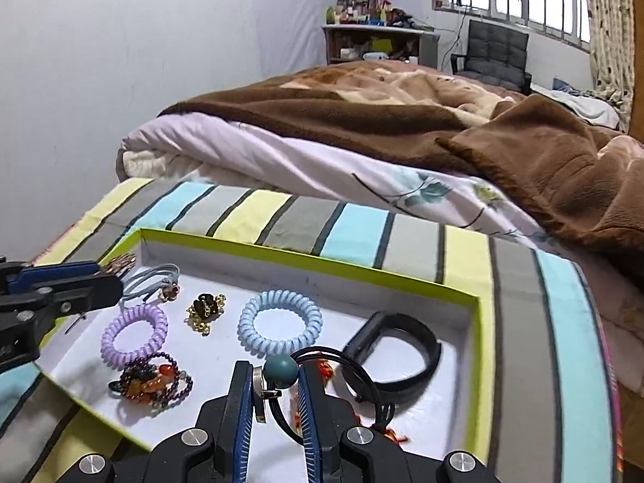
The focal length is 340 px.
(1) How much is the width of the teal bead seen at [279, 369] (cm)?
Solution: 1.3 cm
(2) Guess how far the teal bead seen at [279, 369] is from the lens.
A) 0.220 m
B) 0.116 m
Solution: B
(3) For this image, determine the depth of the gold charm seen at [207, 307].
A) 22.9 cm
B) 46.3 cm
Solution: A
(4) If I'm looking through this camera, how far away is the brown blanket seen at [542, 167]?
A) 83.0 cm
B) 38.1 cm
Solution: B
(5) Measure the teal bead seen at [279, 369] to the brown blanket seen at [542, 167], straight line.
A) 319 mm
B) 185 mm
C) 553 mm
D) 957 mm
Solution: C
